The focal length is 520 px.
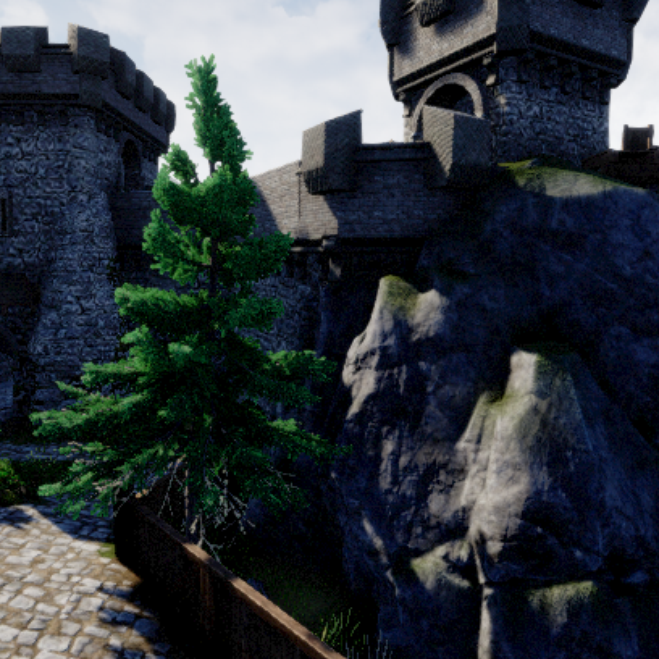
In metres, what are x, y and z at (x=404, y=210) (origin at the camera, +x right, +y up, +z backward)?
(2.06, 3.31, -14.03)

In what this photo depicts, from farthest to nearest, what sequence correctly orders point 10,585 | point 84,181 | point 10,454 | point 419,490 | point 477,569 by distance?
point 84,181 → point 10,454 → point 419,490 → point 477,569 → point 10,585

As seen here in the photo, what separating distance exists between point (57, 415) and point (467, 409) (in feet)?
27.7

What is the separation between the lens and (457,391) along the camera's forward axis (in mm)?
11563

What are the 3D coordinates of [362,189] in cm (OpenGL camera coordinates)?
(92, 396, -1424)

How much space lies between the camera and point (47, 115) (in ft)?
72.2

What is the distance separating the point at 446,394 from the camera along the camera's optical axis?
11.6m

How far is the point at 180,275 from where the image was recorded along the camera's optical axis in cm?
1051

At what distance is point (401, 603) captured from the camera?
10.6 meters

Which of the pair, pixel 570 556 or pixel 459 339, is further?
pixel 459 339

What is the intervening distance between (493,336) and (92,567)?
30.7ft

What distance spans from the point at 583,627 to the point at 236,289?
1749cm

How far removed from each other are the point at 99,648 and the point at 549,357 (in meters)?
9.41

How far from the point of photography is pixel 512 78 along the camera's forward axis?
14.7 meters

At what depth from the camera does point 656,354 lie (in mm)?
11872

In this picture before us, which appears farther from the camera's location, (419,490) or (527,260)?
(527,260)

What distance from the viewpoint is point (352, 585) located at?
11.9 meters

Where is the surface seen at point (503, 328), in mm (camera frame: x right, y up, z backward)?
(3941, 66, -11895)

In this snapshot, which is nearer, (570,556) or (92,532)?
(570,556)

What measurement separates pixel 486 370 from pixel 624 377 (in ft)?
9.94

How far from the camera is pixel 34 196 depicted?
73.8ft

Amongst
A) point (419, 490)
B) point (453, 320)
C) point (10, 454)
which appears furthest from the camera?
point (10, 454)

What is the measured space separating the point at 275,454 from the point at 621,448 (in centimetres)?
885
